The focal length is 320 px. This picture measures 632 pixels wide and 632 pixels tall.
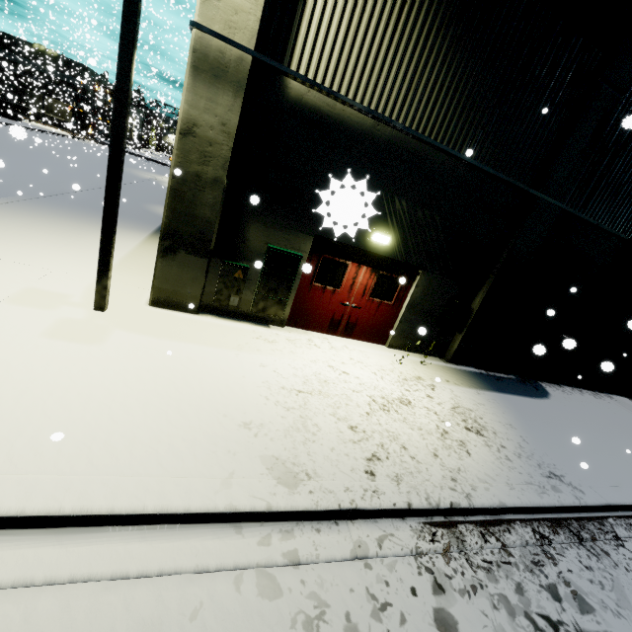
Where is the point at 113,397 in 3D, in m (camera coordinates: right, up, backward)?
(-2.56, -1.03, -3.99)

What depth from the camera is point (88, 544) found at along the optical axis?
269 cm

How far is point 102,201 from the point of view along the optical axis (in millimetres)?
13844

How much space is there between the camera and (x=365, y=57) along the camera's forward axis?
5863 millimetres

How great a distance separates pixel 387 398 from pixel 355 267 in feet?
10.5

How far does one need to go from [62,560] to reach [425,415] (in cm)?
550

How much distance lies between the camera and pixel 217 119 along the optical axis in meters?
5.52

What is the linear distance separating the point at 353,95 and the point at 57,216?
383 inches

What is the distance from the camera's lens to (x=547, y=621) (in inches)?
136

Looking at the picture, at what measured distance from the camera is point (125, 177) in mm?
26016

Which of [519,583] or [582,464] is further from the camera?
[582,464]

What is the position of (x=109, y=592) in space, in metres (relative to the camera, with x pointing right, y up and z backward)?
(-1.65, -2.21, -2.52)

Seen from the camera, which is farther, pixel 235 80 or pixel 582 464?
pixel 582 464

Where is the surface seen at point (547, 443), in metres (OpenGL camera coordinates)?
(4.91, -2.71, -6.70)

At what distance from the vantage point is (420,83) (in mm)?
6266

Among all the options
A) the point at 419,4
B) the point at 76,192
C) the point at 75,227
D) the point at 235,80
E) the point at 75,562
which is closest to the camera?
the point at 75,562

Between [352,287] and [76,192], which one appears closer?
[352,287]

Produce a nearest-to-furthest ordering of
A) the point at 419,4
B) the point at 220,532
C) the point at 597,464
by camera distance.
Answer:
1. the point at 220,532
2. the point at 419,4
3. the point at 597,464

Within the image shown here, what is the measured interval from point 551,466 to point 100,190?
67.8 ft

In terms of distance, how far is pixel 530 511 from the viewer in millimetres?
4785

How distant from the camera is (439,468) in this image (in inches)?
189

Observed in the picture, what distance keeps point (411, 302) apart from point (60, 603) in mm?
7887

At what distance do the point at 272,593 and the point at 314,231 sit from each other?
19.7 ft
